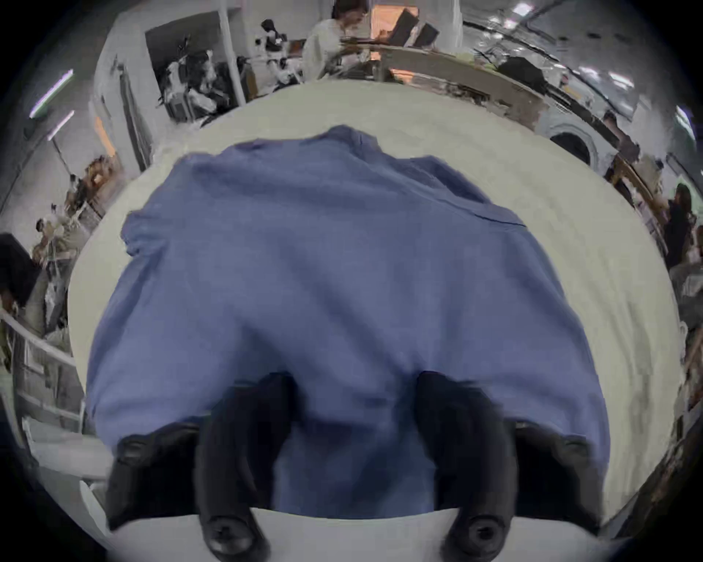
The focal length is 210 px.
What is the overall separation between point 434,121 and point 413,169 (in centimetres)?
20.9

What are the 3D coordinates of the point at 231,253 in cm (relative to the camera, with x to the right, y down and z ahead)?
(-10.8, -2.5, 16.8)

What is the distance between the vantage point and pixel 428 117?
10.78 inches

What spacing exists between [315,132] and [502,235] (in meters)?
0.255

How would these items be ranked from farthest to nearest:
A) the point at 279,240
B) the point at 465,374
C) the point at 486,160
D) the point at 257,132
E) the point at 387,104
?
the point at 387,104
the point at 257,132
the point at 486,160
the point at 279,240
the point at 465,374

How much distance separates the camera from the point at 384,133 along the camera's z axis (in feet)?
0.734

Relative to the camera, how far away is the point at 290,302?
12.4cm

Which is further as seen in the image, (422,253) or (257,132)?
(257,132)

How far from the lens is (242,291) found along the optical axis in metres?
0.127

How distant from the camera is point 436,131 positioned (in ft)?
0.774

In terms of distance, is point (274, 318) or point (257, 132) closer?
point (274, 318)

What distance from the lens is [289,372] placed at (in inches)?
4.89

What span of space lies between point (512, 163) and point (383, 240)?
246mm

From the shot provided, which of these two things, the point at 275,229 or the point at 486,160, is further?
the point at 486,160

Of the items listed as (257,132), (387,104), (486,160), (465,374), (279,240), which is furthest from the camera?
(387,104)

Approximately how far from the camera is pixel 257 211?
0.180m

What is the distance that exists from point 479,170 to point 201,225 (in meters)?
0.313

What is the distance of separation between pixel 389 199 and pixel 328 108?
0.924ft

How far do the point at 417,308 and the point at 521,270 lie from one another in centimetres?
9.3

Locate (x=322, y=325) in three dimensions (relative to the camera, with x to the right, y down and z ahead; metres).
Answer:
(-0.017, 0.025, 0.118)

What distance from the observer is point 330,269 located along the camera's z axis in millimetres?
129

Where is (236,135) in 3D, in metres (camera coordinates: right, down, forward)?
(-0.192, -0.244, 0.257)

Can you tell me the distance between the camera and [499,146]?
0.235 m
